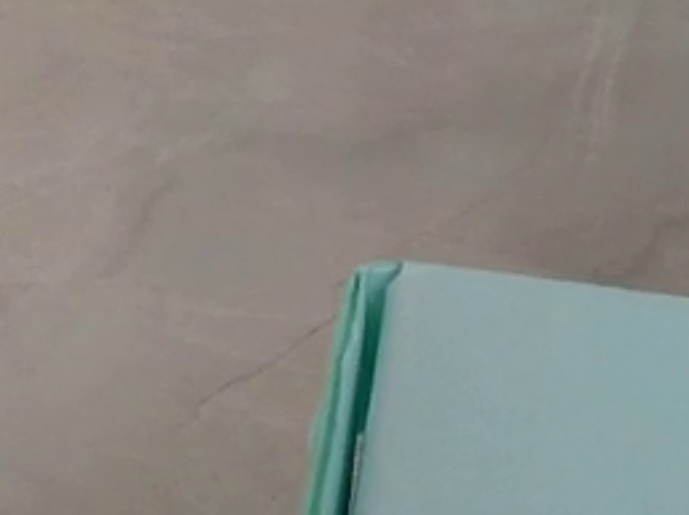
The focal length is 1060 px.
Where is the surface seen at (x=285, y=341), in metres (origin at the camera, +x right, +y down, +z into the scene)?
(-0.012, 0.018, 0.218)

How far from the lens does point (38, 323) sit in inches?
8.58

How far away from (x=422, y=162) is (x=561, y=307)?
7.97 inches

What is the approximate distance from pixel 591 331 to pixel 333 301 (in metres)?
0.158

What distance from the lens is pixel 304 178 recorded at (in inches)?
10.47

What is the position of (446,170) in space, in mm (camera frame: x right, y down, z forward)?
(26, -22, 273)

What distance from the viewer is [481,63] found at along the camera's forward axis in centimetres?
32.0

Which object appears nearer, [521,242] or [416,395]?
[416,395]

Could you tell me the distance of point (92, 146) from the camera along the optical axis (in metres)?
0.272

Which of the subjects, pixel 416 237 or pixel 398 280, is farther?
pixel 416 237

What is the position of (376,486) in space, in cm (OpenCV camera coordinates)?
(0.2, 1.3, 6.0)

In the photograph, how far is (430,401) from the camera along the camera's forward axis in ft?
0.219

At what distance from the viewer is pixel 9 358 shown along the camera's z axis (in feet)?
0.687

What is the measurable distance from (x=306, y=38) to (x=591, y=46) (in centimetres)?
8.8

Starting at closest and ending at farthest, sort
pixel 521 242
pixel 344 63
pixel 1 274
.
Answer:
pixel 1 274
pixel 521 242
pixel 344 63

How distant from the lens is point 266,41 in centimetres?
32.3

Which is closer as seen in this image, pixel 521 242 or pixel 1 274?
pixel 1 274

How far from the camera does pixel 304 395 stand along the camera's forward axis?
0.676 feet

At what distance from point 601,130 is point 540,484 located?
0.245 m

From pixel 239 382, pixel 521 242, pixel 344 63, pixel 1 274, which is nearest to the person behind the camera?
pixel 239 382

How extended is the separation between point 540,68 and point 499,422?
0.876 feet

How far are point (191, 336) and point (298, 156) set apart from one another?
0.073 meters

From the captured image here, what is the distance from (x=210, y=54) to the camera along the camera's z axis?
314 millimetres
